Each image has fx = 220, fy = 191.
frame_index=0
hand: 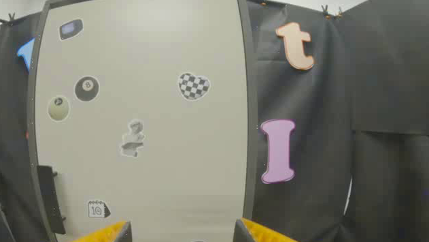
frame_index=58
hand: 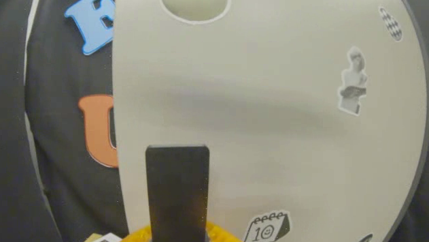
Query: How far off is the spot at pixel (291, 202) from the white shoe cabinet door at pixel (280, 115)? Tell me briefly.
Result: Best guess: 0.093 meters.
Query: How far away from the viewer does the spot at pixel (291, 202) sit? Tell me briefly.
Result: About 0.183 meters from the camera.
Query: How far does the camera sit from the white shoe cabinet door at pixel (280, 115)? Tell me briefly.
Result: 0.175 meters from the camera.
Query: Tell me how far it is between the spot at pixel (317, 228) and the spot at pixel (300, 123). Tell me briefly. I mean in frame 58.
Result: Somewhere around 0.135 meters.
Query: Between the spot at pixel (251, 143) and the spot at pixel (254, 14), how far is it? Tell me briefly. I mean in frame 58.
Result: The distance is about 0.124 meters.
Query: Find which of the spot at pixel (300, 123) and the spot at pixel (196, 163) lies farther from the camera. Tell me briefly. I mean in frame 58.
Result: I think the spot at pixel (300, 123).
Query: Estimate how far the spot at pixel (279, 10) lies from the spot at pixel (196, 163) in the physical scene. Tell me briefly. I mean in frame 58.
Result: Roughly 0.165 meters in a straight line.
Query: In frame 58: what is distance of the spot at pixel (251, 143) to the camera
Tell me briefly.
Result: 0.170 meters, roughly.
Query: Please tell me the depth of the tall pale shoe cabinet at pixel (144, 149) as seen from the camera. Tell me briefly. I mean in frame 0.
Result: Depth: 0.314 meters.
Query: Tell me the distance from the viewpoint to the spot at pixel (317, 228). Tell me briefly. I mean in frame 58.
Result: About 0.192 meters from the camera.
